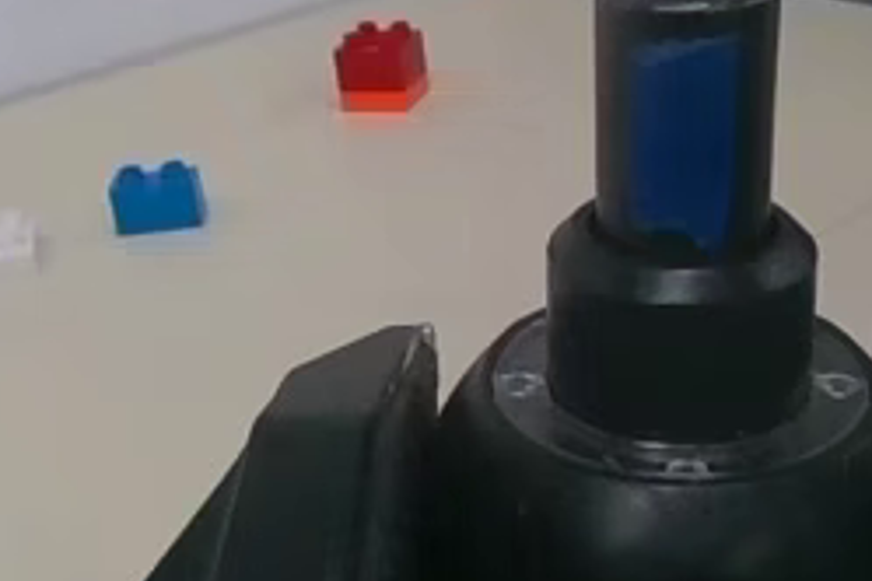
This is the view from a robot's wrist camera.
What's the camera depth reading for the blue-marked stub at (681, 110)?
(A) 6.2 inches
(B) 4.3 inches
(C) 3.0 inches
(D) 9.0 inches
C
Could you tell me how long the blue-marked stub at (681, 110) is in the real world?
0.4 inches.
